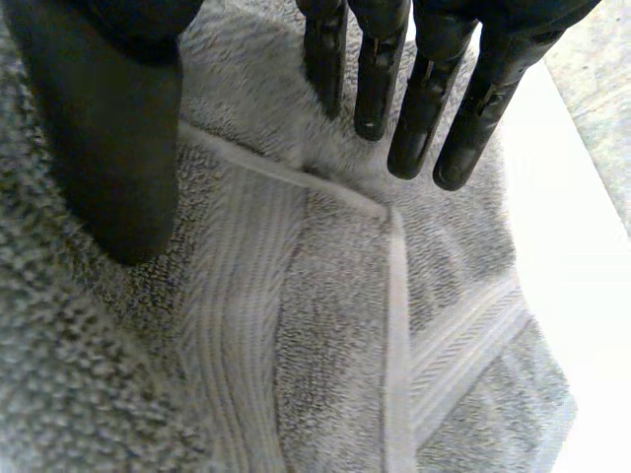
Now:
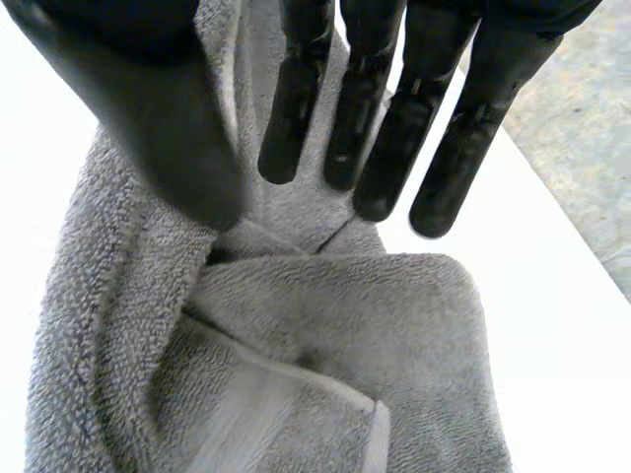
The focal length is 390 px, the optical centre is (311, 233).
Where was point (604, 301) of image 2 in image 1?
[570, 153]
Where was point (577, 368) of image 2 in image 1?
[537, 207]
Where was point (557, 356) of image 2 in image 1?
[521, 194]
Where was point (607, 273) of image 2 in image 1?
[576, 129]
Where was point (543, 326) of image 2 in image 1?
[511, 165]
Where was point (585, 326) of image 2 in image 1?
[549, 172]
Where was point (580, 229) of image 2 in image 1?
[557, 81]
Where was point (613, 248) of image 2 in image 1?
[588, 102]
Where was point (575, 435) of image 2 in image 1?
[527, 263]
